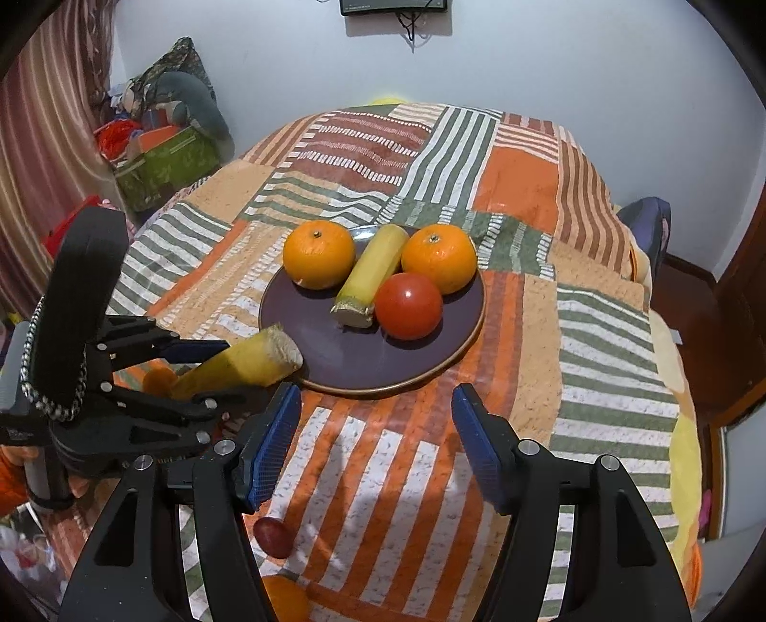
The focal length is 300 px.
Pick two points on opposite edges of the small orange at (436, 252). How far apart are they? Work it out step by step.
Real size ≈ 6.0 cm
Edges: (410, 236), (473, 274)
Size in the image = sqrt((473 - 410)^2 + (274 - 236)^2) = 74 px
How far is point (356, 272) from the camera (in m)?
0.24
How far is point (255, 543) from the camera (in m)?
0.13
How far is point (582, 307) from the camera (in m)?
0.22
